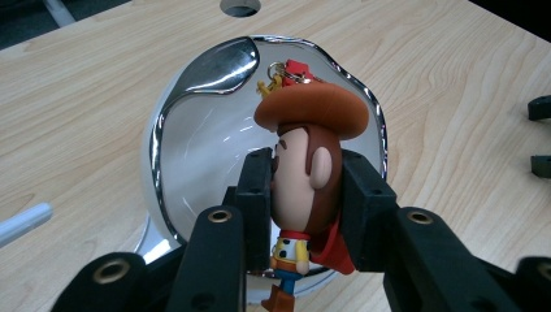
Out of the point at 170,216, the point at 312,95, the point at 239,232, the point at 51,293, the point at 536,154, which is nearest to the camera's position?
the point at 239,232

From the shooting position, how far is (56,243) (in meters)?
0.20

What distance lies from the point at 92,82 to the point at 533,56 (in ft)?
1.58

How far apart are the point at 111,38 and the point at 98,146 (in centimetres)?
13.8

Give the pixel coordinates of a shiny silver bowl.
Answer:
(196, 130)

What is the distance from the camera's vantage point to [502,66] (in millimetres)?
314

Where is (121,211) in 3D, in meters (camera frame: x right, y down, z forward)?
(-0.114, 0.042, 0.209)

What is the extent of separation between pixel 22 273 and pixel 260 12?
1.078ft

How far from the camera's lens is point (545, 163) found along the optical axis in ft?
0.75

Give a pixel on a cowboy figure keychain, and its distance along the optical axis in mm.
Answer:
(306, 170), 88 mm

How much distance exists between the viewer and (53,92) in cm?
25.9

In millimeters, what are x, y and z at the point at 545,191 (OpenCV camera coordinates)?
(231, 31, 238)

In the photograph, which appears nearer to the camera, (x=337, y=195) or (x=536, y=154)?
(x=337, y=195)

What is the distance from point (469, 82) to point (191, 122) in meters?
0.30

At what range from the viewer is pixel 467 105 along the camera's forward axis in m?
0.28

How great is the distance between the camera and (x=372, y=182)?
7.8 centimetres

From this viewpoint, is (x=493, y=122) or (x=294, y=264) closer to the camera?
(x=294, y=264)

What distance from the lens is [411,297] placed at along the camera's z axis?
2.40 inches

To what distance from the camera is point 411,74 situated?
29.9 centimetres
